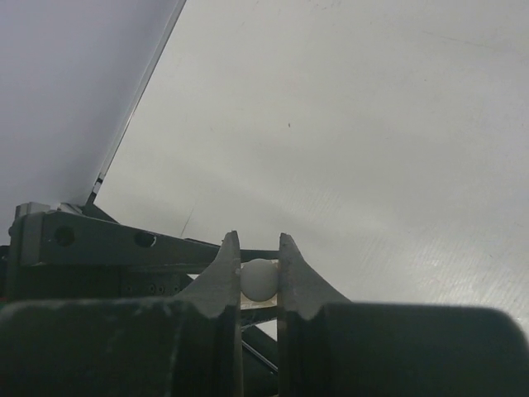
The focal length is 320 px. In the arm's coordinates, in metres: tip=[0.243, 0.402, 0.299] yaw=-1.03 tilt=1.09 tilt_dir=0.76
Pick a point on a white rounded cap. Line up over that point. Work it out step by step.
White rounded cap: pixel (259, 279)
Spot straight below the gripper: (352, 249)
Offset right in the image ≈ 0.010 m, after correcting for the viewing angle (in raw pixels, the point is left of the landing spot)
Offset up in the image ≈ -0.016 m
Image right, in the arm's axes = (cos(yaw), sin(yaw)) = (cos(-1.03), sin(-1.03)) = (0.515, -0.857)
Image up, in the arm's axes = (-sin(yaw), cos(yaw)) = (0.857, 0.515)
Move = offset right × image right + offset up × image up = 0.010 × (0.515, -0.857) + (-0.016) × (0.857, 0.515) = (-0.009, -0.017) m
New position = tip + move = (0.243, 0.402) + (-0.009, -0.017) = (0.234, 0.385) m
Distance to move = √((-0.009)² + (-0.017)²) = 0.019 m
Lined up before the move (within 0.02 m)? 0.019 < 0.02, so yes
